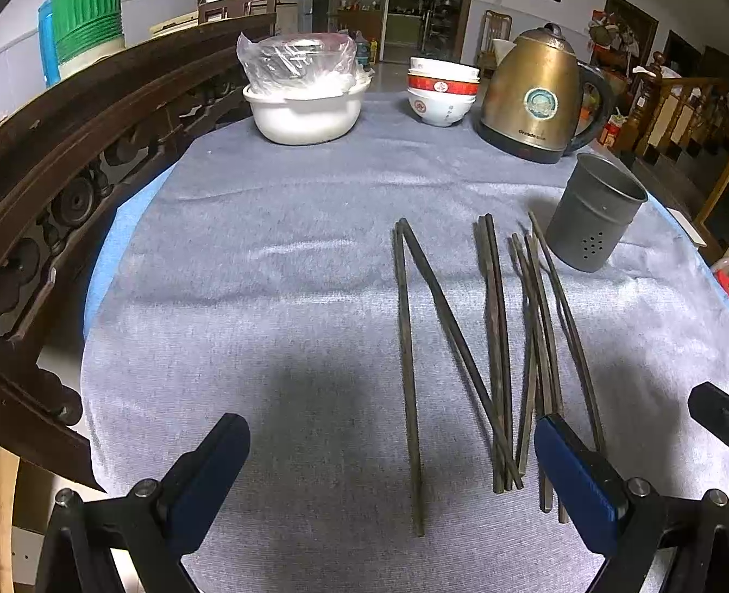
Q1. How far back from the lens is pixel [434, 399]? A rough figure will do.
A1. 20 centimeters

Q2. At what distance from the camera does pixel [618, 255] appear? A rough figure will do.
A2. 30 centimeters

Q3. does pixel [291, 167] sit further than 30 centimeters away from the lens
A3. yes

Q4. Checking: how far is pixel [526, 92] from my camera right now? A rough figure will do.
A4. 34 centimeters

